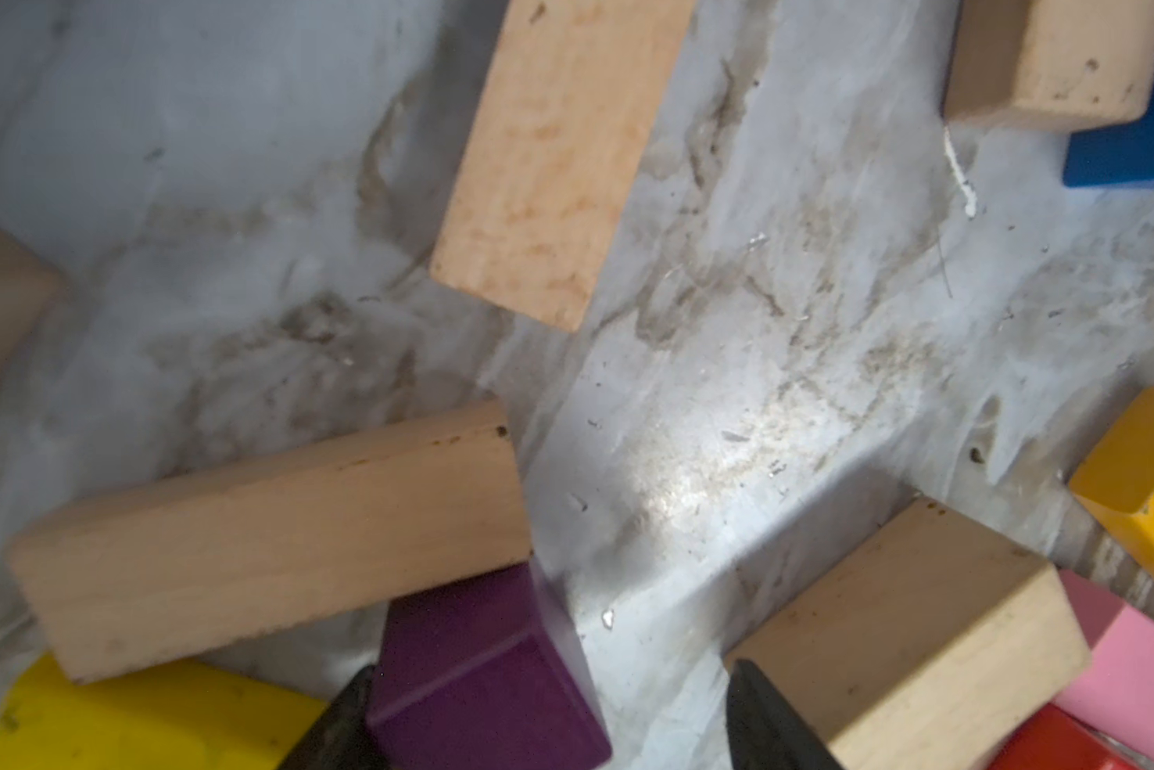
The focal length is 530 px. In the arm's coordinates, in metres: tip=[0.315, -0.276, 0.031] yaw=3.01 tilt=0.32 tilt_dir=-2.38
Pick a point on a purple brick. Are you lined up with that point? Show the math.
Purple brick: at (488, 702)
Spot straight below the gripper: (564, 686)
Offset right in the picture ≈ -0.015 m
Offset up in the picture ≈ 0.013 m (as if seen from straight overhead; perspective puts the point's pixel below the landing spot)
Picture right, in the arm's axes = (cos(yaw), sin(yaw)) = (cos(3.01), sin(3.01)) = (-0.991, 0.131)
Picture up, in the arm's axes = (-sin(yaw), cos(yaw)) = (-0.131, -0.991)
Move = offset right * picture right + offset up * picture up = -0.015 * (-0.991, 0.131) + 0.013 * (-0.131, -0.991) = (0.013, -0.015) m
Target = tip + move = (0.315, -0.276) + (0.013, -0.015) = (0.328, -0.291) m
Distance to move = sqrt(0.013^2 + (-0.015)^2) = 0.01985 m
Lined up (within 0.02 m)? 0.01985 < 0.02, so yes
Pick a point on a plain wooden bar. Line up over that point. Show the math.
Plain wooden bar: at (274, 539)
Spot straight below the gripper: (564, 686)
Offset right in the picture ≈ -0.045 m
Offset up in the picture ≈ 0.033 m
Picture right, in the arm's axes = (cos(yaw), sin(yaw)) = (cos(3.01), sin(3.01)) = (-0.991, 0.131)
Picture up, in the arm's axes = (-sin(yaw), cos(yaw)) = (-0.131, -0.991)
Move = offset right * picture right + offset up * picture up = -0.045 * (-0.991, 0.131) + 0.033 * (-0.131, -0.991) = (0.040, -0.039) m
Target = tip + move = (0.315, -0.276) + (0.040, -0.039) = (0.355, -0.315) m
Distance to move = sqrt(0.040^2 + (-0.039)^2) = 0.056 m
Lined up already (within 0.02 m)? 0.056 >= 0.02, so no
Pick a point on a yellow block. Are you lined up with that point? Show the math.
Yellow block: at (147, 750)
Spot straight below the gripper: (564, 686)
Offset right in the picture ≈ -0.068 m
Offset up in the picture ≈ 0.000 m
Picture right, in the arm's axes = (cos(yaw), sin(yaw)) = (cos(3.01), sin(3.01)) = (-0.991, 0.131)
Picture up, in the arm's axes = (-sin(yaw), cos(yaw)) = (-0.131, -0.991)
Move = offset right * picture right + offset up * picture up = -0.068 * (-0.991, 0.131) + 0.000 * (-0.131, -0.991) = (0.067, -0.009) m
Target = tip + move = (0.315, -0.276) + (0.067, -0.009) = (0.382, -0.285) m
Distance to move = sqrt(0.067^2 + (-0.009)^2) = 0.068 m
Lined up (within 0.02 m)? 0.068 >= 0.02, so no
